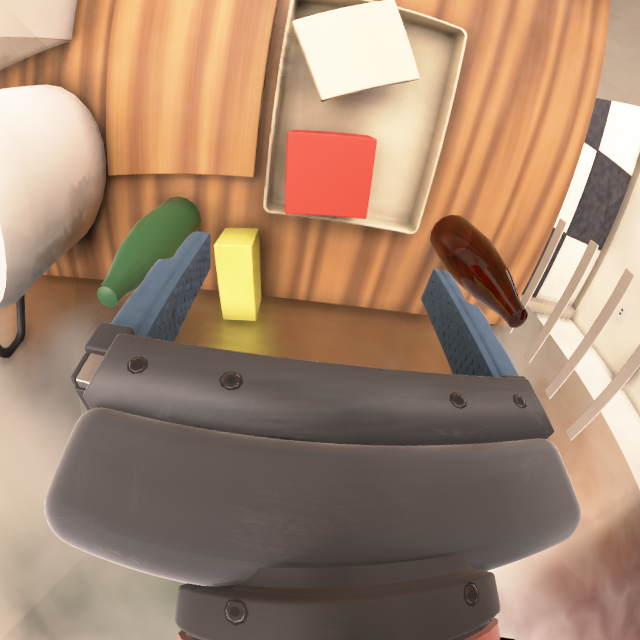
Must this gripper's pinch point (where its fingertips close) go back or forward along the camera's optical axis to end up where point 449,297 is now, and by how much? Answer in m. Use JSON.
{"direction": "back", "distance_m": 0.018}

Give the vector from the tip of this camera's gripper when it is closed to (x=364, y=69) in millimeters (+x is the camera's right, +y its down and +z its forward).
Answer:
(40, -207, 74)

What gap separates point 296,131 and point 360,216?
0.377 ft

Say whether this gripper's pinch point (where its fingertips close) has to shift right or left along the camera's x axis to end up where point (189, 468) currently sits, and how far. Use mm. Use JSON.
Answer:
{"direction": "left", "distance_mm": 22}

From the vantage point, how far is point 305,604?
0.086ft

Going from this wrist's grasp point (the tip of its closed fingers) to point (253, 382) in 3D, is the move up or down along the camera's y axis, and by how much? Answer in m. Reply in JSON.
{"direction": "down", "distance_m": 0.039}

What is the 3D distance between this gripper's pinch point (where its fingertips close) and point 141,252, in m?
0.230

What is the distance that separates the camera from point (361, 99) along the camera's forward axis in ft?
1.008

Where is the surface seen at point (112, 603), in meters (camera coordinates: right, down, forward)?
(-0.172, 0.236, 0.140)

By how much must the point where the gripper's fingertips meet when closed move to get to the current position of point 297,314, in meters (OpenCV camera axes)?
(-0.036, 0.018, 0.333)

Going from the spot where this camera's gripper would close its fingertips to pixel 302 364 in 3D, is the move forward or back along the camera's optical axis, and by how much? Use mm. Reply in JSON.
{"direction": "back", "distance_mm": 84}

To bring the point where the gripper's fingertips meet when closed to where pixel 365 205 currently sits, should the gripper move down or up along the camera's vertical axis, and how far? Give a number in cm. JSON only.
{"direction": "up", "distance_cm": 9.7}

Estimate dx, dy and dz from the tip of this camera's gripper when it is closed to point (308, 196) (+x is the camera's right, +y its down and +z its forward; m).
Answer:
(-0.014, -0.104, 0.161)

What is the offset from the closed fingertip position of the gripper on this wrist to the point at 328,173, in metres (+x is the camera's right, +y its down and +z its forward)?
(0.007, -0.124, 0.145)

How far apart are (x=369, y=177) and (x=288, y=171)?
0.084 m

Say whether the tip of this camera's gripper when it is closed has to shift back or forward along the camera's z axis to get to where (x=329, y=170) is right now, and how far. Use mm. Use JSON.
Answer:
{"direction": "forward", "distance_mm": 143}

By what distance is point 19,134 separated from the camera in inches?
6.55

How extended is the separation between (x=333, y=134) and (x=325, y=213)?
87mm

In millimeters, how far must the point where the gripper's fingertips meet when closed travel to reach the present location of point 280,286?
337

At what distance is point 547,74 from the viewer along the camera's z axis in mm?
256
